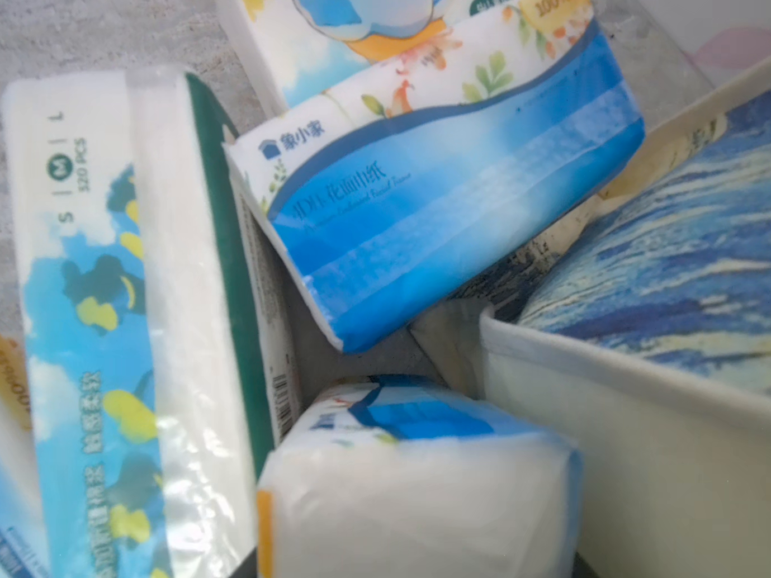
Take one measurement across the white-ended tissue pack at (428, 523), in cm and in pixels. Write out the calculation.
Physical size ≈ 5.6 cm
Edge pixels: (259, 523), (578, 523)
Size in pixels = 578 - 259 = 319 px
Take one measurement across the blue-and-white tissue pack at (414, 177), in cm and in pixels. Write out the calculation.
Physical size ≈ 13.0 cm
Edge pixels: (280, 256), (615, 60)
Size in pixels = √((615 - 280)² + (256 - 60)²) = 388 px
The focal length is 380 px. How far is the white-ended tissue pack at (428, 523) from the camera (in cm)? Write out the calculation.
Distance from the camera = focal length · physical size / size in pixels = 380 · 5.6 / 319 = 6.7 cm
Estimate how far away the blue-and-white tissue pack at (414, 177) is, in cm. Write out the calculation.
Distance from the camera = focal length · physical size / size in pixels = 380 · 13.0 / 388 = 12.7 cm
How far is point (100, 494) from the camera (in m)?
0.094
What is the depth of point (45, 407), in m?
0.094
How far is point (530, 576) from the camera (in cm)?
6.5
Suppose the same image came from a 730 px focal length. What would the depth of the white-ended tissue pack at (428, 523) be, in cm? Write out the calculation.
Distance from the camera = focal length · physical size / size in pixels = 730 · 5.6 / 319 = 12.8 cm
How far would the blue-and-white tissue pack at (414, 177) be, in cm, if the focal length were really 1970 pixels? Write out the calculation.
Distance from the camera = focal length · physical size / size in pixels = 1970 · 13.0 / 388 = 66.0 cm
